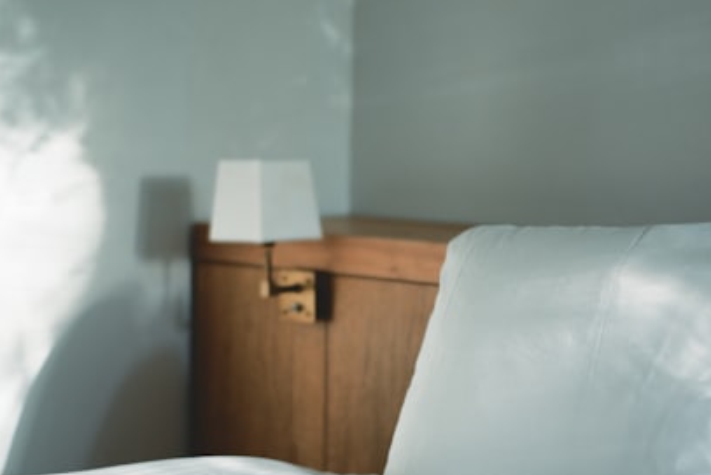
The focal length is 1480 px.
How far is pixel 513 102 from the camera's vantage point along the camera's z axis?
302 cm

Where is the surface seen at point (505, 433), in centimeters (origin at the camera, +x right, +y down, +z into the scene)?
(19, 25, 185)

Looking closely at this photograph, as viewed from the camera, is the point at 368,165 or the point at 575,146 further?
the point at 368,165

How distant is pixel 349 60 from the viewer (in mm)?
3454

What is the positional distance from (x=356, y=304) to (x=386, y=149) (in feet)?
2.12

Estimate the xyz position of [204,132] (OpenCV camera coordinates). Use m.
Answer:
(-0.33, -0.23, 3.24)

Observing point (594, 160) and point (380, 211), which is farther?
point (380, 211)

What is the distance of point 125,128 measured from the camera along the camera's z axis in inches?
124

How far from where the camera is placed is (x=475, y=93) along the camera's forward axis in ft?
10.2

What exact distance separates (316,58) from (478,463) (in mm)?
1702

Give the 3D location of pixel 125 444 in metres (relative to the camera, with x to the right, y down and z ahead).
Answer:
(-0.49, 0.44, 3.19)

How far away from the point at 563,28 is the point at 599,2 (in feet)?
0.35

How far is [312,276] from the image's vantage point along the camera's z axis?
9.40 feet

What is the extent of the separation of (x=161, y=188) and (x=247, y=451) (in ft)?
1.94

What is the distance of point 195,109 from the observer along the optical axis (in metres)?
3.23

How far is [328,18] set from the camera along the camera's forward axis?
3420mm

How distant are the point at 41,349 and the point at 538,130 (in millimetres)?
1111

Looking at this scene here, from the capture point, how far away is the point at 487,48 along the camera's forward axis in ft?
10.1

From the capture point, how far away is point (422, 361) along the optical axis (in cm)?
207

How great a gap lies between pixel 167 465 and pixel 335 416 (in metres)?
0.72
